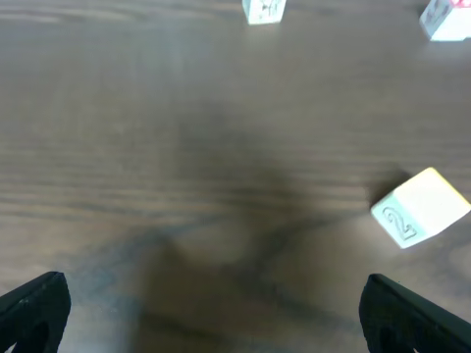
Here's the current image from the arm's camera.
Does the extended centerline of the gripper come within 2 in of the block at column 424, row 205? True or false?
False
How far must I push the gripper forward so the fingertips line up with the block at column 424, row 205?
Approximately 7.5 cm
